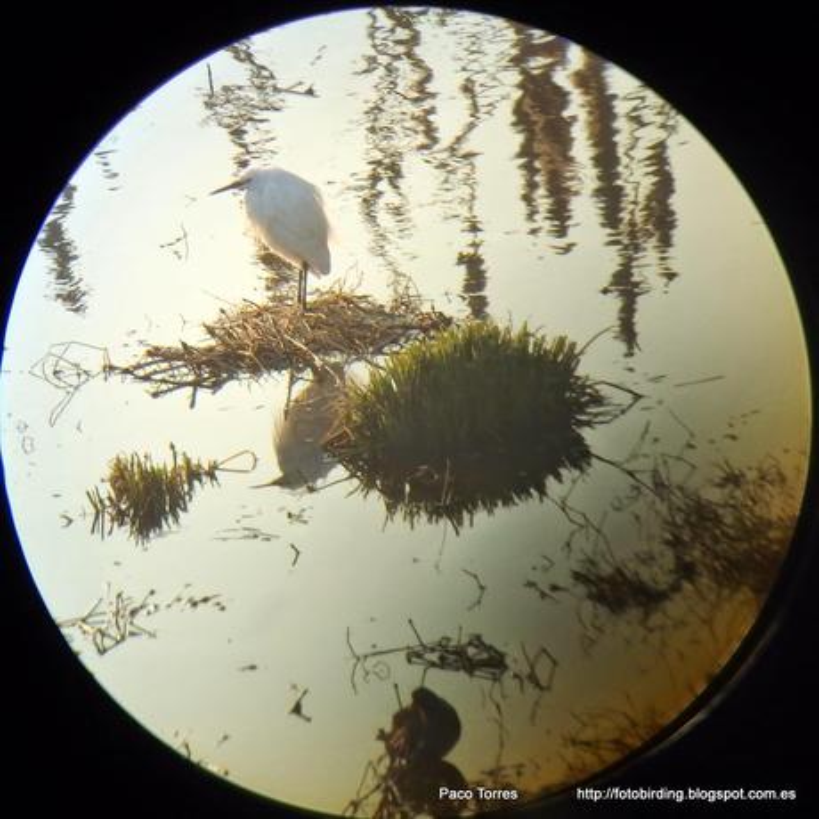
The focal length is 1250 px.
Looking through the camera, the white egret is about 3.66m away.
The camera is separated from the floating debris near <283, 339> by 3.71m.
The floating debris near <283, 339> and the white egret near <287, 219> are 0.35m apart.
